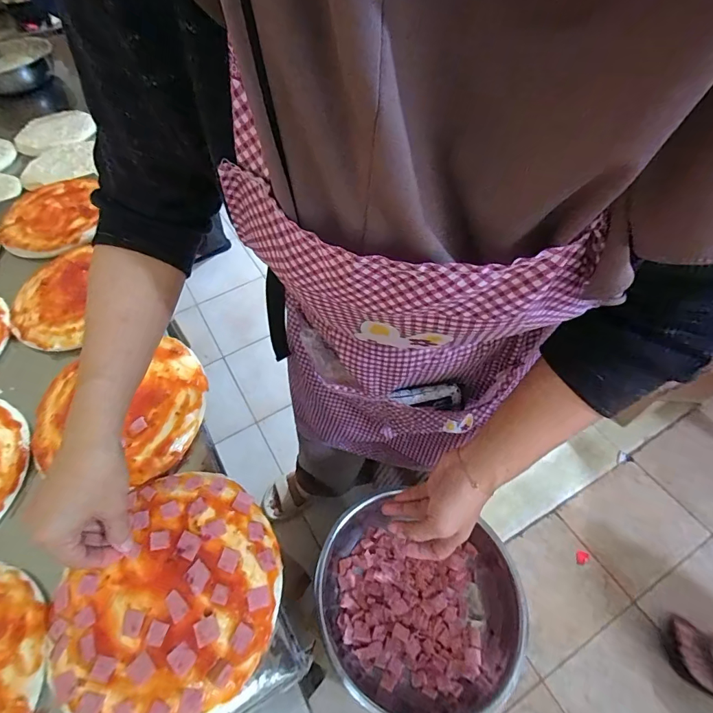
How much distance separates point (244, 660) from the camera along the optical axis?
0.33 metres

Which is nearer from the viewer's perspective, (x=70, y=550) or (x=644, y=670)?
(x=70, y=550)

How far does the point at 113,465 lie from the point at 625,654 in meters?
1.24

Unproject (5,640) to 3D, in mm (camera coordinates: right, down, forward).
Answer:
(-301, 243, 331)

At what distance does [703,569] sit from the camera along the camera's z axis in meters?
1.15

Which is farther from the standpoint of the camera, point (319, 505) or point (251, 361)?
point (251, 361)

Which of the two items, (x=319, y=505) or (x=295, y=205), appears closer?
(x=295, y=205)

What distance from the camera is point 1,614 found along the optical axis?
13.54 inches

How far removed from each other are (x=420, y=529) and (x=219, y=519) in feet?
0.64

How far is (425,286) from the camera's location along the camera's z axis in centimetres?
20.5

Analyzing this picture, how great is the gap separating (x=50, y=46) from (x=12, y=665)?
166.6cm

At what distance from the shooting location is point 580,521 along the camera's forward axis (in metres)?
1.19

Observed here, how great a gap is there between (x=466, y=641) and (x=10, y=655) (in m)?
0.52

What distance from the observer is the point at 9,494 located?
41.3 cm

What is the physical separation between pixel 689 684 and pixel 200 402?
4.164 ft

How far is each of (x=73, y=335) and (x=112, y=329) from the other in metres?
0.28

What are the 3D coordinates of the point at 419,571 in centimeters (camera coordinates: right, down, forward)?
(8.2, 29.2, 57.8)

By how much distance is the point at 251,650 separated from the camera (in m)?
0.33

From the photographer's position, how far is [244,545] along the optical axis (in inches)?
14.53

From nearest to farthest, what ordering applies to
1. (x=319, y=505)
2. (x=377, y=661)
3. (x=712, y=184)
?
(x=712, y=184) < (x=377, y=661) < (x=319, y=505)

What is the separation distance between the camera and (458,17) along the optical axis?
0.453ft

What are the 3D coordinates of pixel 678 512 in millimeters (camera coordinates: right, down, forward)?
(885, 430, 1232)

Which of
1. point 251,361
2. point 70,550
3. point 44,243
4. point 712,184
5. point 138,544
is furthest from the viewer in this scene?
point 251,361
